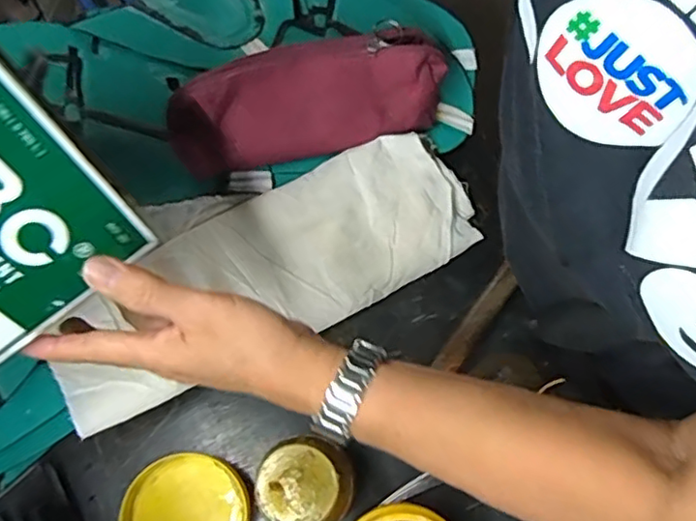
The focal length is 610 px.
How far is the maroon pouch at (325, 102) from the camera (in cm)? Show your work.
Endpoints: (165, 124), (448, 68)
Real size ≈ 23.3 cm
Size in the image = √((448 - 165)² + (124 - 68)²) = 288 px
Distance from the camera = focal length · real size / size in the image = 610 · 23.3 / 288 = 49.4 cm
